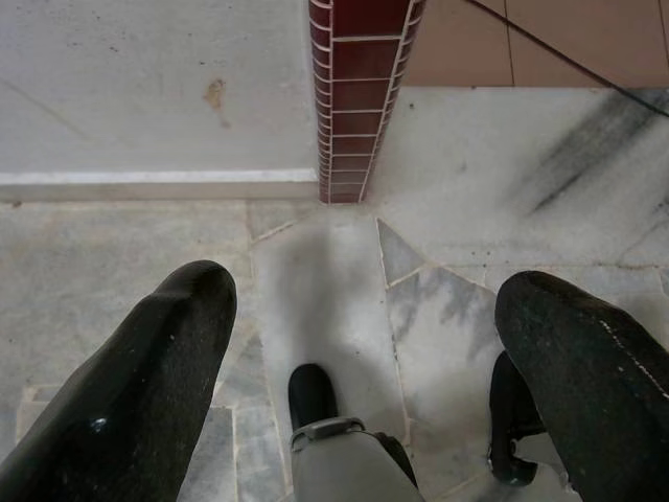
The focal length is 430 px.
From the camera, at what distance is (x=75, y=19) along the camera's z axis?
30.0cm

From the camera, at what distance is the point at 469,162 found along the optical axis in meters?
0.720

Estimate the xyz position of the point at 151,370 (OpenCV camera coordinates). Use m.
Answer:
(-0.027, 0.018, 0.062)

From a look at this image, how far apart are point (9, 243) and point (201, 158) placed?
0.387 m

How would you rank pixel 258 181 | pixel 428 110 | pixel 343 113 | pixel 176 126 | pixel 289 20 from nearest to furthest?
1. pixel 289 20
2. pixel 343 113
3. pixel 176 126
4. pixel 258 181
5. pixel 428 110

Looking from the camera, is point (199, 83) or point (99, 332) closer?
point (199, 83)

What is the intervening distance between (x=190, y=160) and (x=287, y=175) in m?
0.136

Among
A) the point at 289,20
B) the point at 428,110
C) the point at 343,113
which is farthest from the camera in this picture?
the point at 428,110

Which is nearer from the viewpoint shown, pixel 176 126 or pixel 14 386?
pixel 176 126

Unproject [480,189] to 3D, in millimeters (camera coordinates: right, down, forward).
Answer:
(241, -102, 714)

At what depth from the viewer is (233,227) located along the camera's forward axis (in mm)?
695

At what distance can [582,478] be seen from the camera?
0.242 ft

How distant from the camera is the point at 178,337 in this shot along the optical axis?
6.9cm

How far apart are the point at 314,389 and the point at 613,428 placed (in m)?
0.594

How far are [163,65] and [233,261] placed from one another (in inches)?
14.77

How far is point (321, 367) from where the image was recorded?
662 millimetres

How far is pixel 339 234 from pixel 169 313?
0.627 meters

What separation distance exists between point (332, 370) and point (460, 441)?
224mm

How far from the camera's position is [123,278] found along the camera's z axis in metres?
0.678

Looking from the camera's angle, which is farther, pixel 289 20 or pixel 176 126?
pixel 176 126

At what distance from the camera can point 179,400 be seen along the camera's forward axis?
7.0 cm

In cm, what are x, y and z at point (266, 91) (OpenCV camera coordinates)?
(-6.7, -14.9, 39.7)

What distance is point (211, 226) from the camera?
695mm
